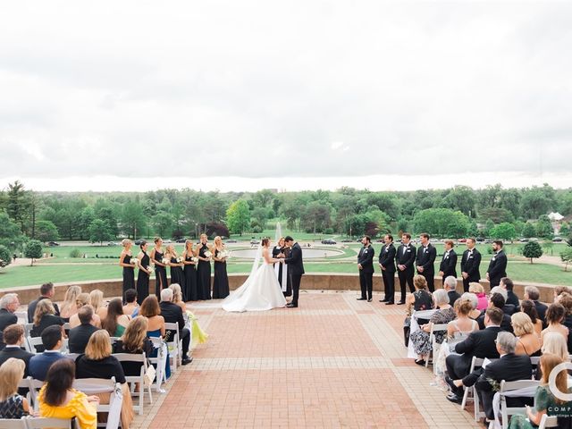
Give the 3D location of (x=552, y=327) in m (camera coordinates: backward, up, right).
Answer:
(-7.07, -1.71, 4.02)

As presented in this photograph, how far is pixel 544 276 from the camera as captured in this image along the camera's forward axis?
35250 mm

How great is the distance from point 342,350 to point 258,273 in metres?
5.33

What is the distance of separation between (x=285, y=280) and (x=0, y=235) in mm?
60057

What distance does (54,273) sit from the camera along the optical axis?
34000 millimetres

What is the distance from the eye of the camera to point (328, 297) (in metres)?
16.6

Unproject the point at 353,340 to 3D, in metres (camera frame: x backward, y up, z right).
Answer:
(-10.94, -2.93, 1.57)

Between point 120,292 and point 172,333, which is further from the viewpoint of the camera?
point 120,292

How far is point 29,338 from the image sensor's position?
24.7ft

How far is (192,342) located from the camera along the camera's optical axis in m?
10.3

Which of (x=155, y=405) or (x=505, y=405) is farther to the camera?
(x=155, y=405)

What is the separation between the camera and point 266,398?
7.46 m

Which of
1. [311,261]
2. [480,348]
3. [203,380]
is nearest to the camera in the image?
[480,348]

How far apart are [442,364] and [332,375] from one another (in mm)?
1948

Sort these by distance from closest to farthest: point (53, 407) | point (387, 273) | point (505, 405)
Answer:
1. point (53, 407)
2. point (505, 405)
3. point (387, 273)

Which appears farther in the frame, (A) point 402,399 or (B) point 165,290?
(B) point 165,290

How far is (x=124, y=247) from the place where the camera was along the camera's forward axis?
43.8ft

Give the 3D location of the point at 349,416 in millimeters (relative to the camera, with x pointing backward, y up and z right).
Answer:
(-6777, -2913, 911)

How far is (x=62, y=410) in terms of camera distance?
187 inches

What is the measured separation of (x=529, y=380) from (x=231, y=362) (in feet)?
18.2

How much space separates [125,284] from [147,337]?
23.4ft

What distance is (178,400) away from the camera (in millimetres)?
7438

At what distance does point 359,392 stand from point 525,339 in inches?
106
